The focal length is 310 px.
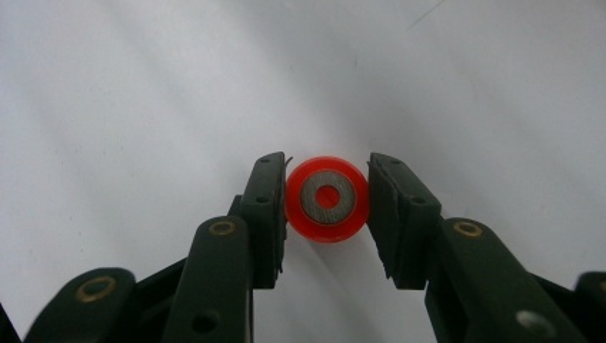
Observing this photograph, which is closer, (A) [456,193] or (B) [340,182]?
(B) [340,182]

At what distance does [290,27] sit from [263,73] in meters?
0.025

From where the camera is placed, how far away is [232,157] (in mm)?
133

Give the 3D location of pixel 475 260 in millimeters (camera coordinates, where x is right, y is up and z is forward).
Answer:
(34, -17, 60)

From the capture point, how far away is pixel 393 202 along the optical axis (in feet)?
0.258

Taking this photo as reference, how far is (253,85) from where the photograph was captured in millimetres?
138

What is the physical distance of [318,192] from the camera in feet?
0.306

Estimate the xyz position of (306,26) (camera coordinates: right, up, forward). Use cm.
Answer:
(0.2, 6.7, 14.1)

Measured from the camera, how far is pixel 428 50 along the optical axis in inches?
5.35

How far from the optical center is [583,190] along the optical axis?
0.122m

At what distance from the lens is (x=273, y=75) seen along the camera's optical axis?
138 mm

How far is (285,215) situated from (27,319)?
12.3 cm

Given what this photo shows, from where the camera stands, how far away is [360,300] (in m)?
0.120

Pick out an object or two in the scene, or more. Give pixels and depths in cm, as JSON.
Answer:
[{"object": "small red wheel", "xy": [328, 199], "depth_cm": 9.3}]

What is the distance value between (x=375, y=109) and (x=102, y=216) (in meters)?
0.125

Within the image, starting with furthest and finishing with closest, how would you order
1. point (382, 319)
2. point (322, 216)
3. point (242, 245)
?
1. point (382, 319)
2. point (322, 216)
3. point (242, 245)

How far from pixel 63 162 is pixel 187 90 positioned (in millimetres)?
64

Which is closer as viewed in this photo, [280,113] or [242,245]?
[242,245]
